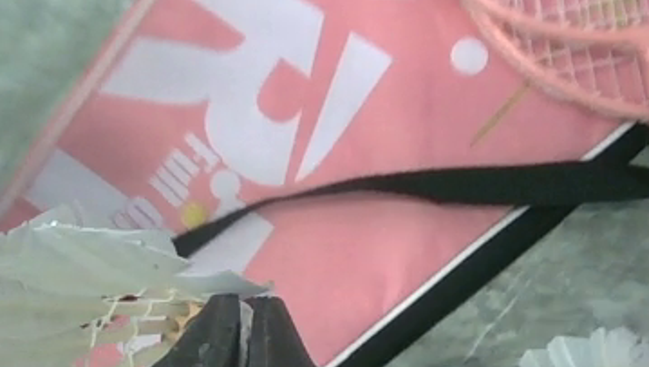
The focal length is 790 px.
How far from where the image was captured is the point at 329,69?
1.137 ft

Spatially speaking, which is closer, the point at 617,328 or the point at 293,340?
the point at 293,340

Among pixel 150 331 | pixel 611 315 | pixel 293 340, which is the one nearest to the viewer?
pixel 293 340

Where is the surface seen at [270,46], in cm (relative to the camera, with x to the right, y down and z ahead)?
(-2.5, -6.0, 34.8)

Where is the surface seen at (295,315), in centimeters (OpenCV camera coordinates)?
(-1.3, 5.6, 33.3)

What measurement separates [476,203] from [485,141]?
0.028m

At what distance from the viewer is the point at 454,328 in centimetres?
34.0

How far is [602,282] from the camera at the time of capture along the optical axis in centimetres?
34.0

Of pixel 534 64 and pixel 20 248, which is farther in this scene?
pixel 534 64

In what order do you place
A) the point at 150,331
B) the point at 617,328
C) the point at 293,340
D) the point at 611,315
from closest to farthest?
1. the point at 293,340
2. the point at 150,331
3. the point at 617,328
4. the point at 611,315

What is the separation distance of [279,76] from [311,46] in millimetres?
20

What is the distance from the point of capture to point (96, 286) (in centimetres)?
20.2

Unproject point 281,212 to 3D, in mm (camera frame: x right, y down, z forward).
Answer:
(-19, 13, 340)

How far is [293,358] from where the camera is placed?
10.6cm

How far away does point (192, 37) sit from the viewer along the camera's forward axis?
35.0 centimetres

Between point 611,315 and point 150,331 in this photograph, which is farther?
point 611,315

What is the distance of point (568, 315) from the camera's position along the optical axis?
1.112 feet

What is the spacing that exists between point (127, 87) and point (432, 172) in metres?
0.140

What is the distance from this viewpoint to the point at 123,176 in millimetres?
343

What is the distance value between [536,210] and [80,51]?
0.219 meters

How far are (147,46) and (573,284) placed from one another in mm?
214

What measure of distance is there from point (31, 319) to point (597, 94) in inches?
9.47

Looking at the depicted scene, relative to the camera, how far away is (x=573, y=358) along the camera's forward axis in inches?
13.11
